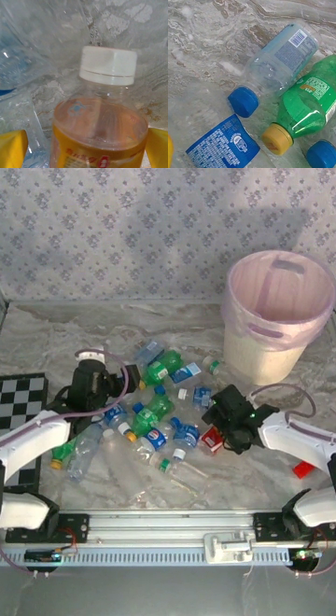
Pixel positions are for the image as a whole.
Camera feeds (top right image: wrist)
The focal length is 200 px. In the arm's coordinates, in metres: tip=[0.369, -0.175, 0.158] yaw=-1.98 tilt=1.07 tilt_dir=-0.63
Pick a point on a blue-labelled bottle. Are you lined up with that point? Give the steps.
Blue-labelled bottle: pixel (224, 152)
Where the gripper would land, going straight down: (230, 166)
Offset right in the picture ≈ -0.006 m
Offset up in the picture ≈ 0.009 m
Picture right, in the arm's axes = (cos(yaw), sin(yaw)) = (cos(-1.98), sin(-1.98)) = (-0.398, -0.917)
Picture up, in the arm's axes = (-sin(yaw), cos(yaw)) = (0.917, -0.398)
Move = offset right × picture right + offset up × picture up = -0.006 × (-0.398, -0.917) + 0.009 × (0.917, -0.398) = (0.011, 0.002) m
Goal = tip + move = (0.369, -0.175) + (0.011, 0.002) = (0.380, -0.173) m
Distance to move = √(0.011² + 0.002²) = 0.011 m
Lined up (within 0.02 m)? 0.011 < 0.02, so yes
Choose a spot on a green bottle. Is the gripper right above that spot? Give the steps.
Green bottle: pixel (316, 98)
Where the gripper would land, going straight down: (230, 166)
Offset right in the picture ≈ 0.086 m
Offset up in the picture ≈ 0.072 m
Picture right, in the arm's axes = (cos(yaw), sin(yaw)) = (cos(-1.98), sin(-1.98)) = (-0.398, -0.917)
Picture up, in the arm's axes = (-sin(yaw), cos(yaw)) = (0.917, -0.398)
Move = offset right × picture right + offset up × picture up = 0.086 × (-0.398, -0.917) + 0.072 × (0.917, -0.398) = (0.032, -0.108) m
Goal = tip + move = (0.369, -0.175) + (0.032, -0.108) = (0.401, -0.283) m
Distance to move = √(0.032² + (-0.108)²) = 0.113 m
Lined up (within 0.02 m)? 0.113 ≥ 0.02, so no
